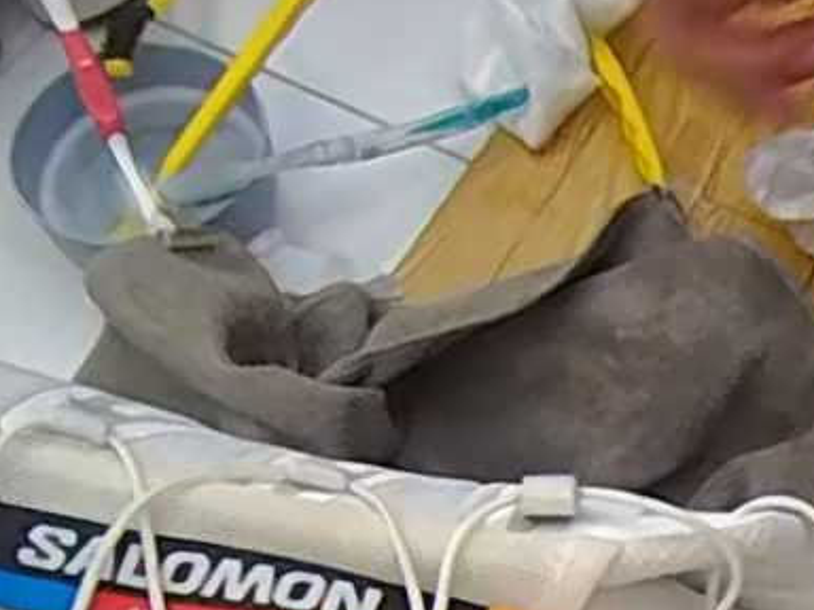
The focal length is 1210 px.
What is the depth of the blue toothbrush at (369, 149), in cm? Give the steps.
Edges: (168, 199), (529, 103)
Physical size across the line of sight ≈ 17.0 cm
Size in pixels = √((529 − 168)² + (199 − 103)²) = 374 px
Distance from the camera = focal length × physical size ÷ size in pixels = 1210 × 17.0 ÷ 374 = 55.0 cm
